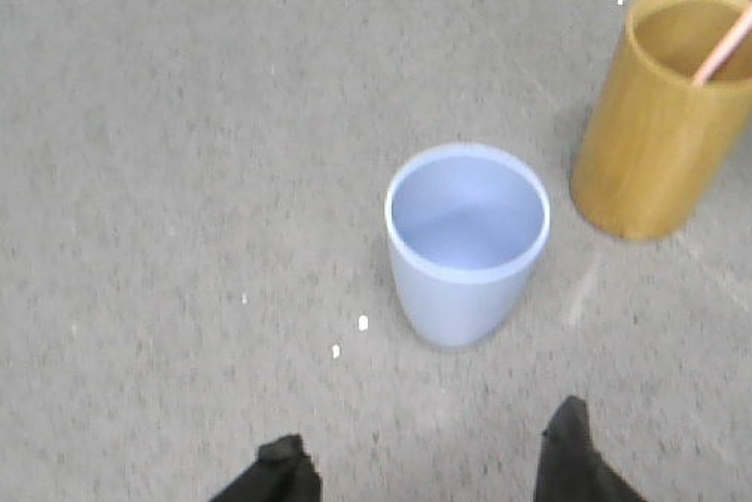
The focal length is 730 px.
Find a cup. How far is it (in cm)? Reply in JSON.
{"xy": [465, 204], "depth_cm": 38.6}
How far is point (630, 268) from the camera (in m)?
0.46
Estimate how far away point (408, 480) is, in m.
0.39
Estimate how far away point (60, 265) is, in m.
0.44
